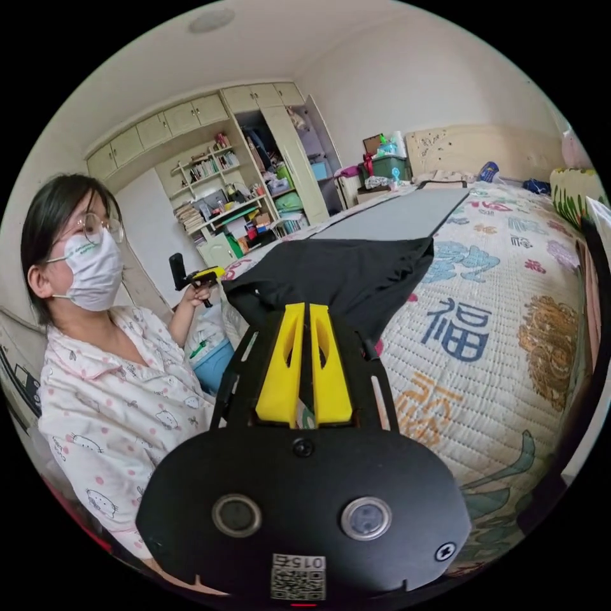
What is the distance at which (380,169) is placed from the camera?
1944 millimetres

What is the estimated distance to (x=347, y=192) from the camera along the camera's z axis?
102.00 inches

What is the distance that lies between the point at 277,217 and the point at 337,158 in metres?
1.70

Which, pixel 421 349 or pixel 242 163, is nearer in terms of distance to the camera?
pixel 421 349

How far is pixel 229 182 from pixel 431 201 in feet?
11.52

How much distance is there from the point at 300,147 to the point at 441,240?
3.62 m

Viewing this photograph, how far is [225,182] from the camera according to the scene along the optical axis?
8.910 ft

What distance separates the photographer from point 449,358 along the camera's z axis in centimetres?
17.0

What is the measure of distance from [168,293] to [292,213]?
2910 mm

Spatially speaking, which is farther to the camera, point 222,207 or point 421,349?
point 222,207

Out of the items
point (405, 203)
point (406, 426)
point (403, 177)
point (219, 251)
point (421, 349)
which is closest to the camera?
point (406, 426)

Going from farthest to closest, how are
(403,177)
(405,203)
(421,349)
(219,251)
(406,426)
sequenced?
1. (219,251)
2. (403,177)
3. (405,203)
4. (421,349)
5. (406,426)

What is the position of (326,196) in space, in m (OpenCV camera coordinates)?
(0.442, -2.411, 3.387)

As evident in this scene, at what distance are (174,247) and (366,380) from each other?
12.525 feet

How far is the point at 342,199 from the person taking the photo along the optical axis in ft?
9.32

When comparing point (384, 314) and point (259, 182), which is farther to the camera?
point (259, 182)

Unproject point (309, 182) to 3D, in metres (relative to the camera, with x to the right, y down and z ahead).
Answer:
(0.065, -2.406, 2.915)

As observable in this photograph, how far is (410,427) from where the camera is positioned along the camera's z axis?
0.455ft

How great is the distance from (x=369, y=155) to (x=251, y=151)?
6.515ft

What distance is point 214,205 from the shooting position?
2.62 m

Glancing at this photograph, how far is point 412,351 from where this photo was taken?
203mm

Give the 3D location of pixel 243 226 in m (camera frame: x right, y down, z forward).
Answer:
(-1.162, -1.545, 3.026)

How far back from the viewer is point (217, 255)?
2708 millimetres
